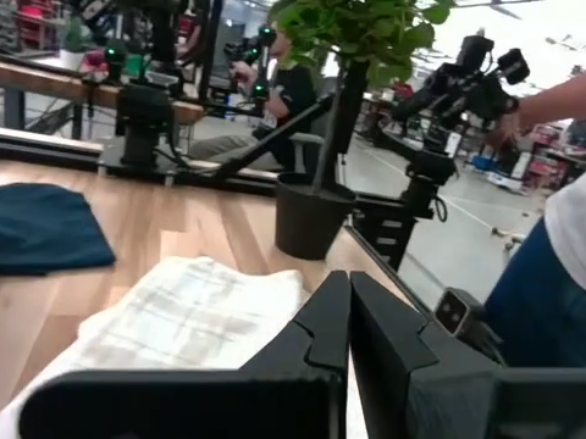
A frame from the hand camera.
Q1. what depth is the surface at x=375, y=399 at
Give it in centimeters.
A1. About 7.8 centimeters.

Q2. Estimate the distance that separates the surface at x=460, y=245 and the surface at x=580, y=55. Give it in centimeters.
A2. About 271.2 centimeters.

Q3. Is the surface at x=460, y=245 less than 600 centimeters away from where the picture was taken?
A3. Yes.

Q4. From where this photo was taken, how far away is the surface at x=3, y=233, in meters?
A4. About 0.419 meters.

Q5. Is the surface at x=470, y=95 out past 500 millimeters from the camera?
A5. Yes.

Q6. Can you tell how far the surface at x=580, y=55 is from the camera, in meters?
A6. About 4.216 meters.

